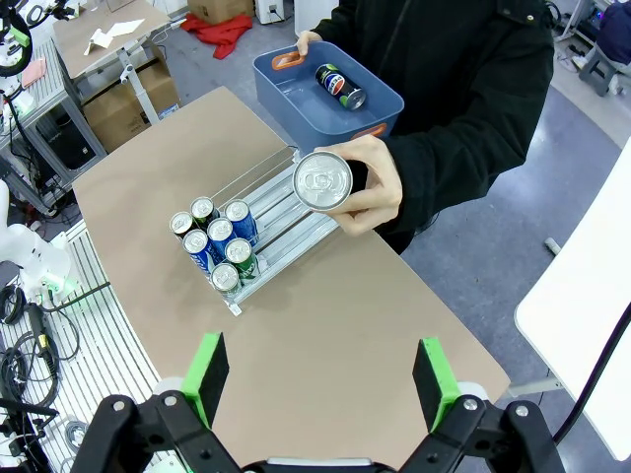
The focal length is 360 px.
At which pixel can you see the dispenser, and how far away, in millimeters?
(268, 196), 873 millimeters

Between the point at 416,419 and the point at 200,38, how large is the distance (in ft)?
10.349

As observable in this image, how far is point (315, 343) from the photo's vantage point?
0.725 m

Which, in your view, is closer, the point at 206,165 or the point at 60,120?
the point at 206,165

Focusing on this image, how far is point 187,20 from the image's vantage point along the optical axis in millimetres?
2766

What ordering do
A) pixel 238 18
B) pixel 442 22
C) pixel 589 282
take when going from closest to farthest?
1. pixel 442 22
2. pixel 589 282
3. pixel 238 18

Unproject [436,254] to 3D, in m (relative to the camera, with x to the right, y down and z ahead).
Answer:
(0.642, 0.043, 1.783)

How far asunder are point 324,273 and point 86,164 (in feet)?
6.113

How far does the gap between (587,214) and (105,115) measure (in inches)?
94.03

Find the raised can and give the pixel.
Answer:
(323,182)

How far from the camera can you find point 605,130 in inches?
87.79

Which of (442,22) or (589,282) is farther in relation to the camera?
(589,282)

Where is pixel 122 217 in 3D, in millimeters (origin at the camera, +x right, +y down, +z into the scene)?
(-521, -80, 866)

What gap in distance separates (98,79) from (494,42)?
242.3 cm

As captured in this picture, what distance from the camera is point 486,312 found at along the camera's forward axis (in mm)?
1648

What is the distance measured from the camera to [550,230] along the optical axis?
1.826m

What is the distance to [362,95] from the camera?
0.678 metres

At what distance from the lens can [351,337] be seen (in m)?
0.727

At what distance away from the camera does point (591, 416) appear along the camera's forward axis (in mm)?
612
